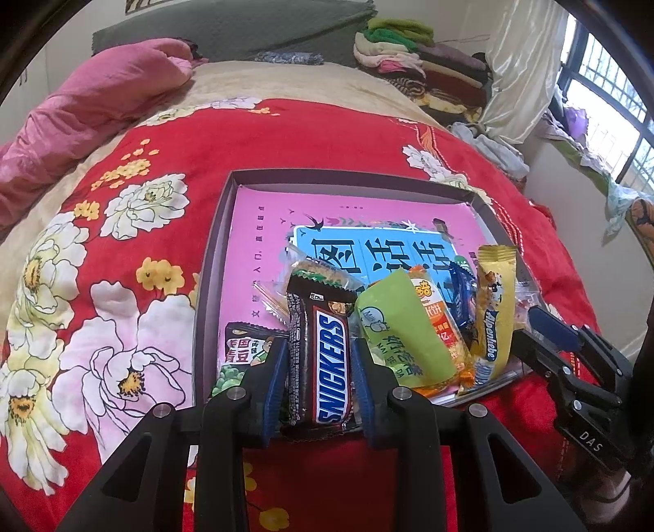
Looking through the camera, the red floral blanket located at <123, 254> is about 16.2 cm away.
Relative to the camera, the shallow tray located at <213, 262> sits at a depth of 16.9 cm.
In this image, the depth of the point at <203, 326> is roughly 13.9 cm.
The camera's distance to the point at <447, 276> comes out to 21.8 cm.
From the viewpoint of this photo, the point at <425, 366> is 13.5 cm away.
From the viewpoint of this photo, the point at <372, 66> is 114.2 cm away.
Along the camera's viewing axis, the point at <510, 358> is 14.2 cm out.
